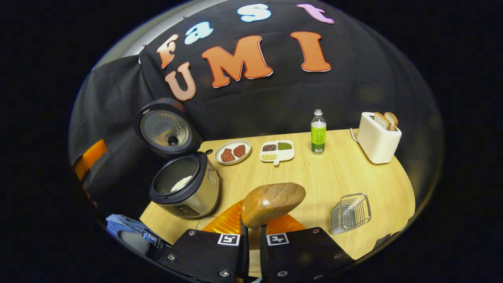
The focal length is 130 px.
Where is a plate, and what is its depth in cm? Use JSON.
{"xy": [234, 144], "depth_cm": 72.0}
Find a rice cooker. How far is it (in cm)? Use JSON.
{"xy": [184, 191], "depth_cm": 26.2}
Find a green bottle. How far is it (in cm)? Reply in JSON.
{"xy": [318, 124], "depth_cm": 42.2}
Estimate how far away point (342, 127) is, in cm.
61.8
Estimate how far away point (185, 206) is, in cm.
25.6
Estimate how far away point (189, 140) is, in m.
0.368
